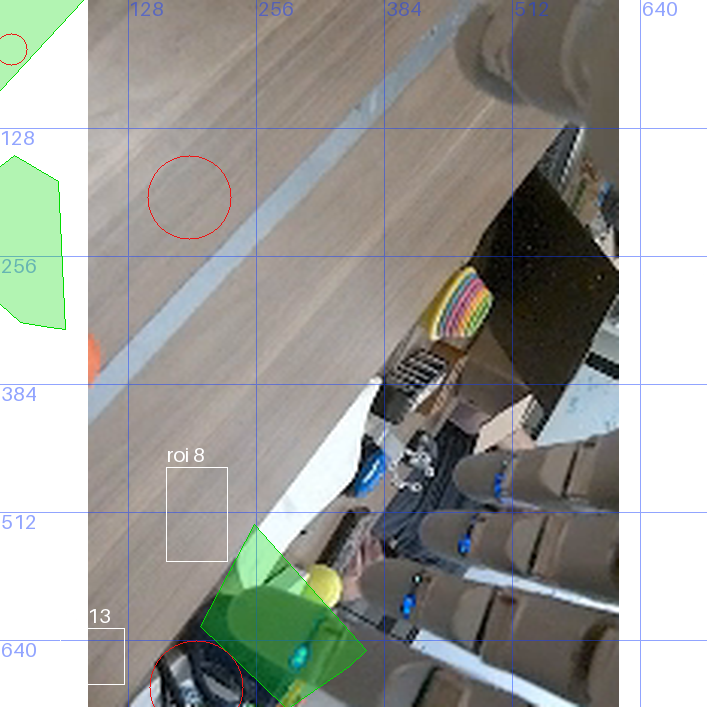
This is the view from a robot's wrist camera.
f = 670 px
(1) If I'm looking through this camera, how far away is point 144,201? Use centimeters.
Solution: around 25 centimetres
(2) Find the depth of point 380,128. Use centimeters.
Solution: around 36 centimetres
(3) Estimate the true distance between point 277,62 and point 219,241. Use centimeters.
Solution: around 7 centimetres
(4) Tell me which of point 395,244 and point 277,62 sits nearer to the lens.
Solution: point 277,62
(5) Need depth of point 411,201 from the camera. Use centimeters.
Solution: around 44 centimetres
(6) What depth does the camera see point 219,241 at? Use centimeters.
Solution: around 29 centimetres
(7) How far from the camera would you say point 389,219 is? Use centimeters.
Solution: around 43 centimetres
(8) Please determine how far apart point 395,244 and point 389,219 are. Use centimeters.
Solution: around 3 centimetres
